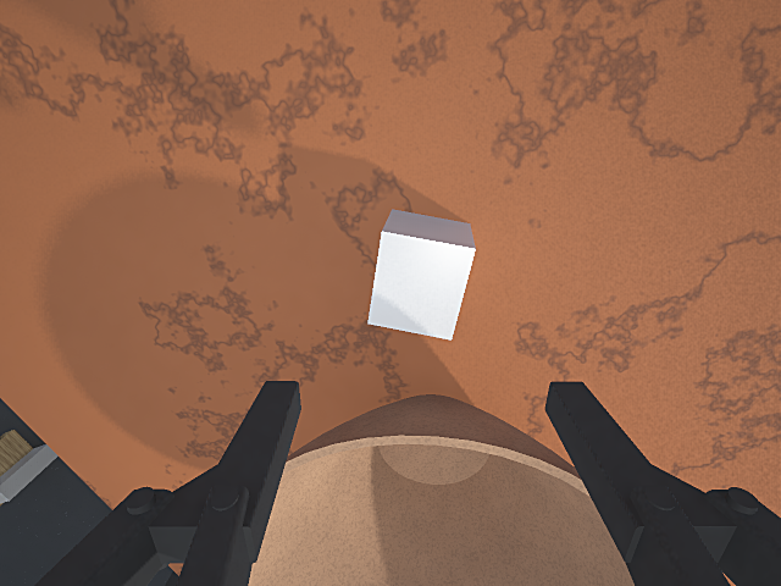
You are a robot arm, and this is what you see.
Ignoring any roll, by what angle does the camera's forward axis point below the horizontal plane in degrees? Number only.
64
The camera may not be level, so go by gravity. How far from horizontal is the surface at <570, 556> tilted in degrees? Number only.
59
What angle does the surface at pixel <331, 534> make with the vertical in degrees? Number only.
33
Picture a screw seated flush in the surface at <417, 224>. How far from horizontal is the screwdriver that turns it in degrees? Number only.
0
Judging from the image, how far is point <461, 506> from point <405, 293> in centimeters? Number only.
14.7
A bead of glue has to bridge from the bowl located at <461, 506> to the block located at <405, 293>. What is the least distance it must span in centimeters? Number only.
2.7
